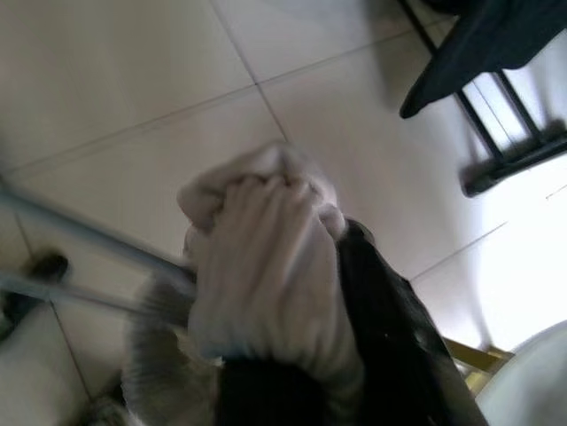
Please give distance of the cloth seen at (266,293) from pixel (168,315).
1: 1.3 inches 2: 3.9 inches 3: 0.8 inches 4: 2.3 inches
4
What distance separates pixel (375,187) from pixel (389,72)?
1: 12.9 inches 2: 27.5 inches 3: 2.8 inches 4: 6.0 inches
1
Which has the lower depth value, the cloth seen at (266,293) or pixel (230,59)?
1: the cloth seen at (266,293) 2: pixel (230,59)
1
